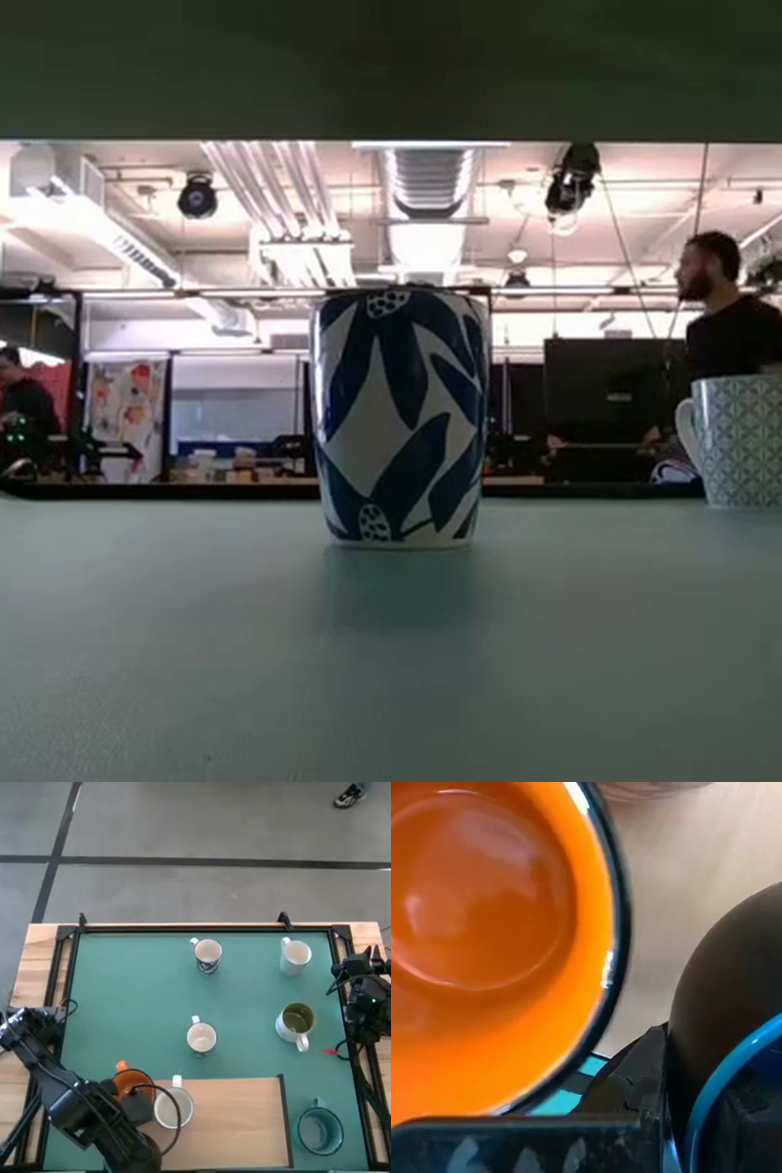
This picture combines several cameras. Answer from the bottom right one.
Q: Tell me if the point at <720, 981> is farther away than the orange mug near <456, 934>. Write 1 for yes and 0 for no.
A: 0
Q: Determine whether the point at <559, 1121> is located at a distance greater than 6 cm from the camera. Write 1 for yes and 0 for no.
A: 0
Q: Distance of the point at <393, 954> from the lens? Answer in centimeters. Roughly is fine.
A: 16 cm
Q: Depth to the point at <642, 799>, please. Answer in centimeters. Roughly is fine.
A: 16 cm
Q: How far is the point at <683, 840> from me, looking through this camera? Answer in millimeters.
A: 167 mm
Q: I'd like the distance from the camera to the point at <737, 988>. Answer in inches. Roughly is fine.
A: 3 in
